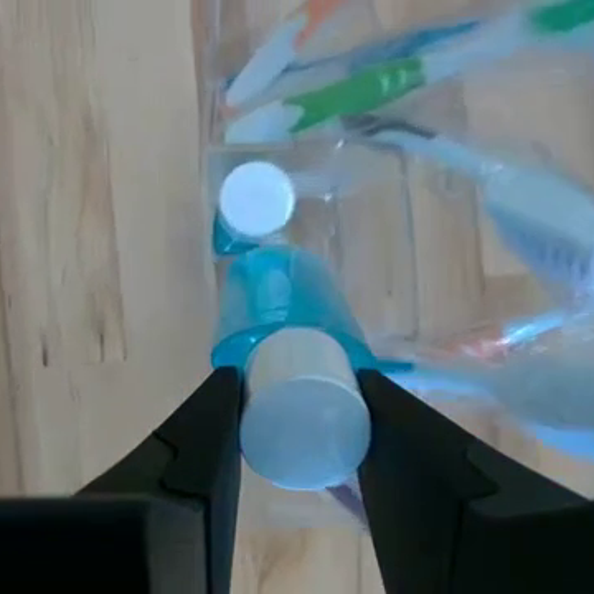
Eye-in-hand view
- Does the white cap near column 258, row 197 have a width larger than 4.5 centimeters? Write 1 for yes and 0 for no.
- 0
